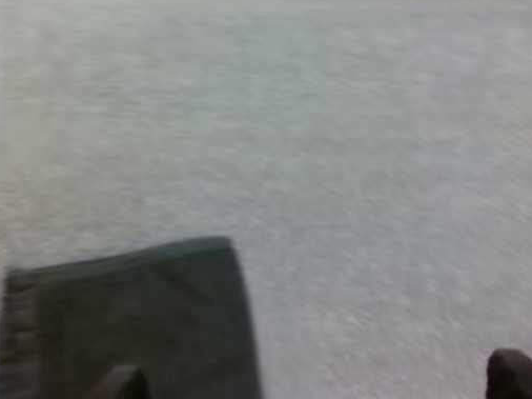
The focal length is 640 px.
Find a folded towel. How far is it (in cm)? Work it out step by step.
Position in the image: (134, 325)
Endpoints: (2, 317), (249, 317)
Size in the image = 249 - 2 = 247 px
Real size ≈ 13.8 cm
Distance from the camera = focal length × real size / size in the image = 640 × 13.8 / 247 = 35.8 cm
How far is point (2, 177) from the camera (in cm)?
39.9
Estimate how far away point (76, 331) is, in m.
0.360
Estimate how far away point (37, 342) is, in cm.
35.6
